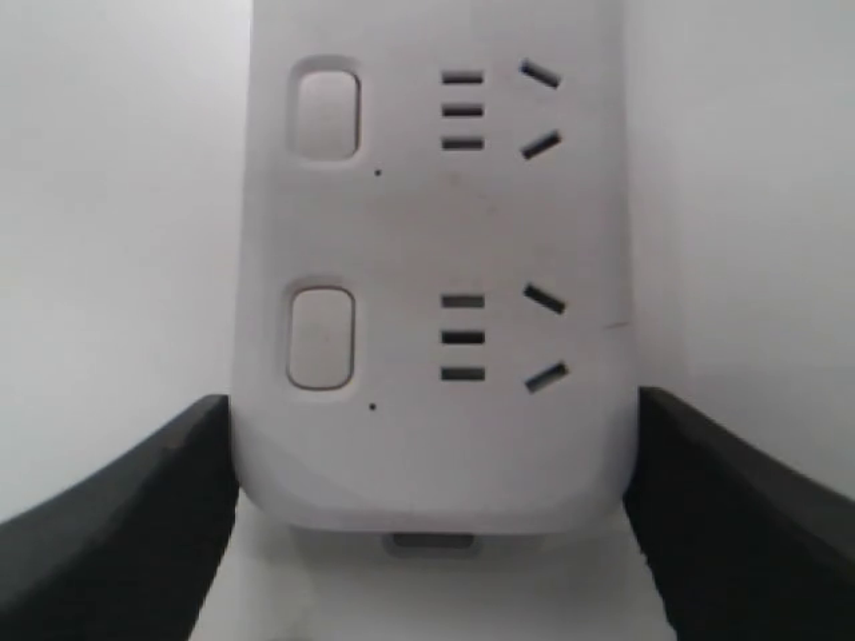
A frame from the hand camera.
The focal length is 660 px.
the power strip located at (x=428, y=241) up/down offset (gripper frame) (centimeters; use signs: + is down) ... -4.0
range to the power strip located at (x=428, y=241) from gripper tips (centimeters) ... 4.1
